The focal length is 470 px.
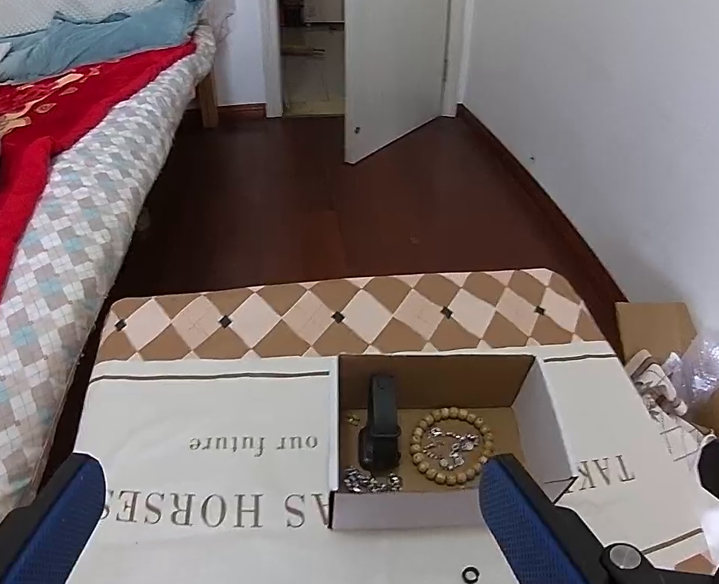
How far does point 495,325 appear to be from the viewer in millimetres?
507

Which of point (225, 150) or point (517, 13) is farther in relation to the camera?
point (225, 150)

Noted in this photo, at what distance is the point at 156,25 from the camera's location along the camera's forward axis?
141.6 centimetres

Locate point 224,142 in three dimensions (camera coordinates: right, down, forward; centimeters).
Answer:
(-56.9, -65.8, 191.4)

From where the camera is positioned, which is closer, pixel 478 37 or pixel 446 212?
pixel 446 212

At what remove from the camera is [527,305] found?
0.539 m

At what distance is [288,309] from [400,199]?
1159 mm

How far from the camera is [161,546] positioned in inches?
11.71

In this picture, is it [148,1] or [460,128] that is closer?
[148,1]

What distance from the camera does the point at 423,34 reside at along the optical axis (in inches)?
71.28

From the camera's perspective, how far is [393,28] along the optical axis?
1.619m

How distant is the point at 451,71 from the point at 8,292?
214.9 centimetres

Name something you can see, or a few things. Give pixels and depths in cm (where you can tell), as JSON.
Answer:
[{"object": "silver chain", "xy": [367, 481]}, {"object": "black wristband", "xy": [380, 422], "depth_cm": 35.0}, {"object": "wooden bead bracelet", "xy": [448, 453]}, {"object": "open cardboard box", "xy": [548, 414], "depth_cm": 35.0}]

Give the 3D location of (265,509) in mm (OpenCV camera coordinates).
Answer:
(-69, 169, 334)

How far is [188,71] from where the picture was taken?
1.262 meters

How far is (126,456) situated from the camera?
1.158ft

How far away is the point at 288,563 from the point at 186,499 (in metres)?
0.100

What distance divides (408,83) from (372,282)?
161.2 cm
